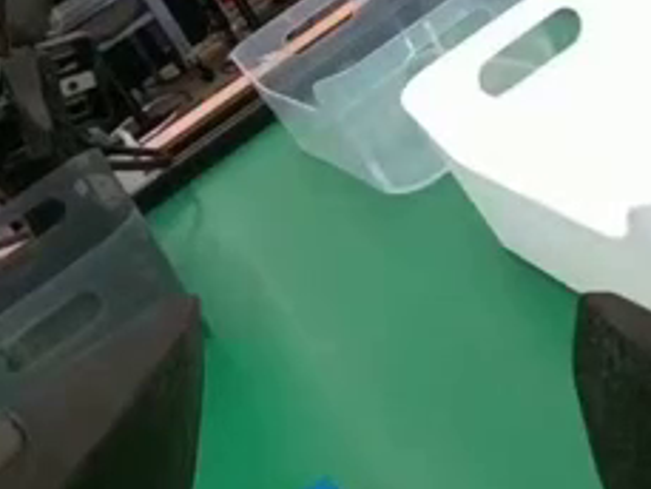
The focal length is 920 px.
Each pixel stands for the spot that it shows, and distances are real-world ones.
How far is the spot at pixel <316, 311> from the spot at pixel <405, 280>? Reply in plain English.
Answer: The direct distance between the spot at pixel <316, 311> and the spot at pixel <405, 280> works out to 0.049 metres.
Is the spot at pixel <530, 470> at a shallower depth than the spot at pixel <405, 280>? Reply YES or NO.
Answer: YES
depth of the spot at pixel <316, 311>
Reply in plain English.
Answer: The spot at pixel <316, 311> appears at a camera distance of 0.461 metres.
Work out how far the spot at pixel <396, 52> is from the camera's viewpoint. Reply in plain English.
Answer: From the lens, the spot at pixel <396, 52> is about 0.462 metres away.
Looking at this photo, what's the depth of the spot at pixel <479, 265>? Reply in plain English.
Answer: The camera's distance to the spot at pixel <479, 265> comes out to 0.418 metres.
ok so the spot at pixel <4, 95> and the spot at pixel <646, 425>, which one is further away from the camera in this shot
Reply in plain English.
Answer: Of the spot at pixel <4, 95> and the spot at pixel <646, 425>, the more remote from the camera is the spot at pixel <4, 95>.
